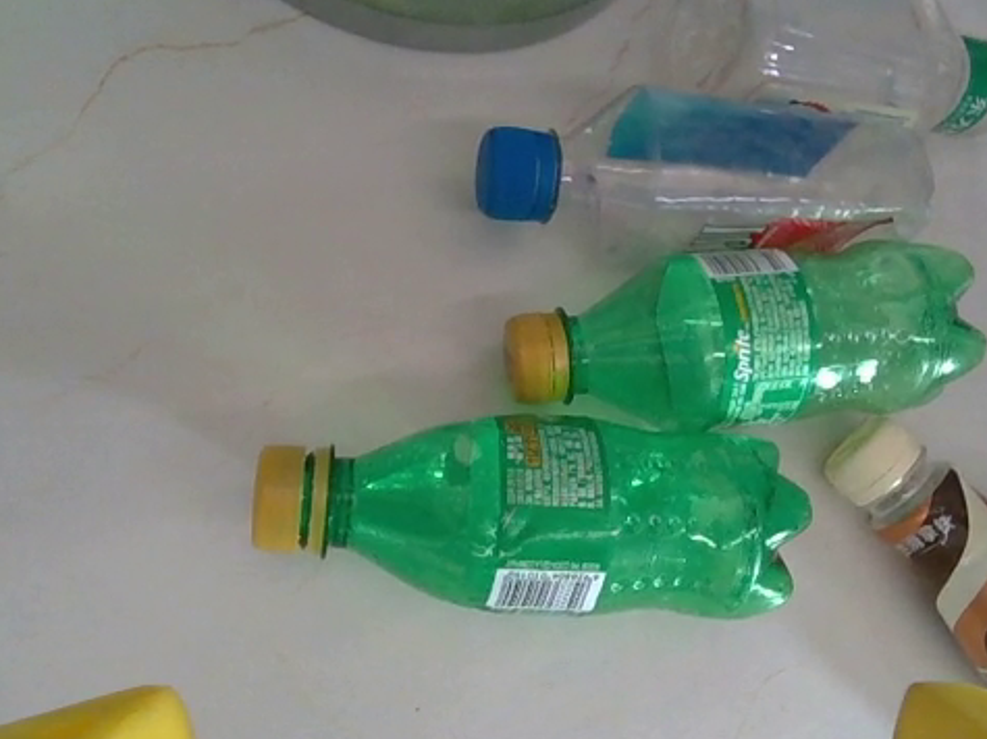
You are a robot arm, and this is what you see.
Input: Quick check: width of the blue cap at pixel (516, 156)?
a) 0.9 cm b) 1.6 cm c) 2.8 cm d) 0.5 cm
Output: c)
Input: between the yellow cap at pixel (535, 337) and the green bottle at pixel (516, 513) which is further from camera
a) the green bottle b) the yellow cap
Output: b)
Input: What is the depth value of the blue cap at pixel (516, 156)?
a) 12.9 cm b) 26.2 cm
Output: b)
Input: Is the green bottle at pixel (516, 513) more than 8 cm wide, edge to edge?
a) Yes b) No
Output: b)
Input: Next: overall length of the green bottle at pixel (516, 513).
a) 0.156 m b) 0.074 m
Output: a)
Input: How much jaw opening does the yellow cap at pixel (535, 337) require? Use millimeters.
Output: 20 mm.
